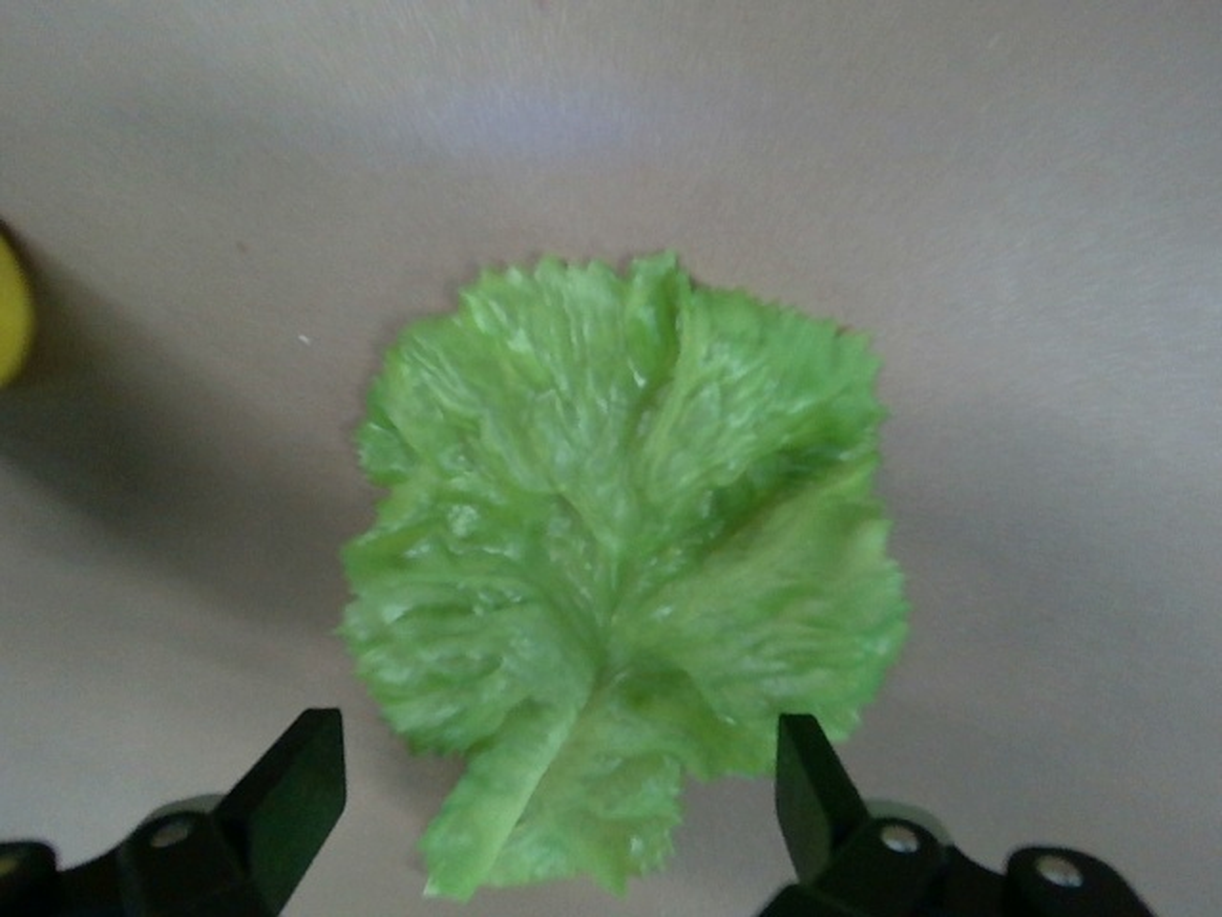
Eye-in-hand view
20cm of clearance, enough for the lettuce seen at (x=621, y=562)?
Yep.

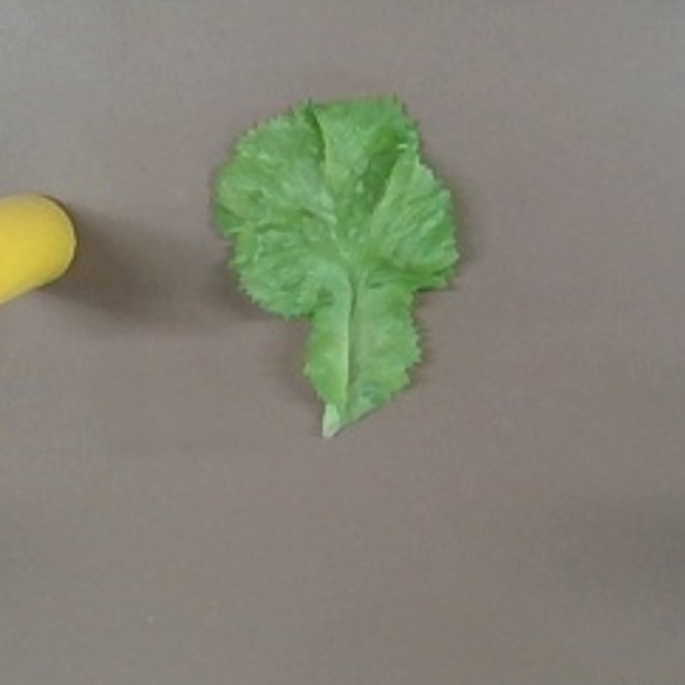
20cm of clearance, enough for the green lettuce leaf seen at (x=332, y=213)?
Yep.

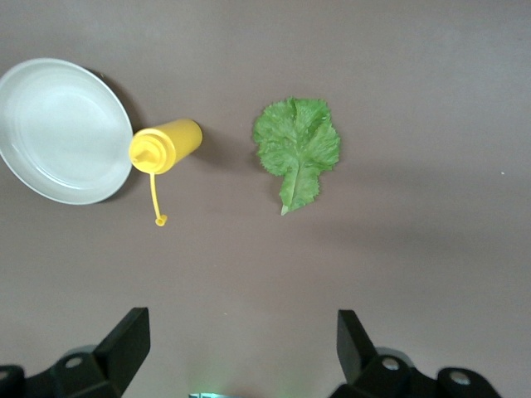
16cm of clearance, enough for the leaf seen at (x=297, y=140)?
Yep.

